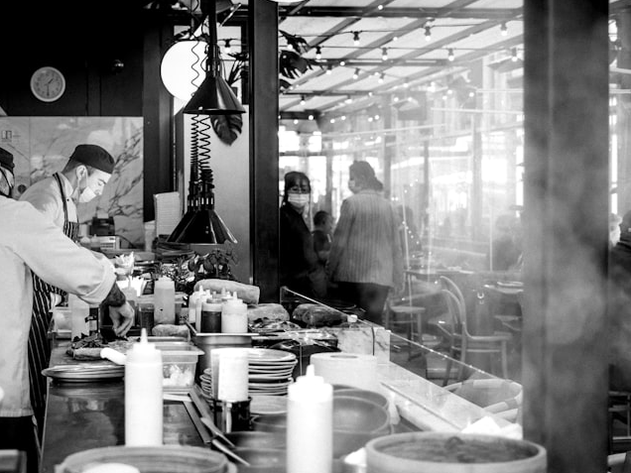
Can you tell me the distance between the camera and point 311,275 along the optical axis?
29.7 ft

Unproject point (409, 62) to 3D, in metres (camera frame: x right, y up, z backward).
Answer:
(1.47, 2.72, -15.36)

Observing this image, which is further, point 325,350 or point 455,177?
point 455,177

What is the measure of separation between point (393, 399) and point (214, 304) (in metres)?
1.56

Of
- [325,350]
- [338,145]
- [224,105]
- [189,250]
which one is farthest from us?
[338,145]

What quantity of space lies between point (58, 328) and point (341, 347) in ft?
4.37

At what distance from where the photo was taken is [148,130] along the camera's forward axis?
10761 mm

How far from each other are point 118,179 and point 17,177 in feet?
3.60

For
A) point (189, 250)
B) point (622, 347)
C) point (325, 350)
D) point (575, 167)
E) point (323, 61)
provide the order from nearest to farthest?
point (575, 167)
point (325, 350)
point (622, 347)
point (189, 250)
point (323, 61)

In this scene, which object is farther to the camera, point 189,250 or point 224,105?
point 189,250

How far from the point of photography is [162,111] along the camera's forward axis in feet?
35.6

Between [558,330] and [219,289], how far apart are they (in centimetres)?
338

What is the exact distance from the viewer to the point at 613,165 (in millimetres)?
11037

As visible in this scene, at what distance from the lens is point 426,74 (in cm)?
1701

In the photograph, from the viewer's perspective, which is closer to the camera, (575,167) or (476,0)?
(575,167)

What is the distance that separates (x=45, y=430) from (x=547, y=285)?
4.58 feet

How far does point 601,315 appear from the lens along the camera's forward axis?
5.68 feet

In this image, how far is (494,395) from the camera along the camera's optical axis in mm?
3378

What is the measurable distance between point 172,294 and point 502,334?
464cm

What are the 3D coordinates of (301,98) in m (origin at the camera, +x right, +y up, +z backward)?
(-0.30, 2.92, -20.83)

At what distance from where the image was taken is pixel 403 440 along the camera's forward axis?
5.41 feet

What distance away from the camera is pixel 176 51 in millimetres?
6845

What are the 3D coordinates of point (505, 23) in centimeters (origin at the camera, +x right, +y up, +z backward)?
(226, 254, -1168)
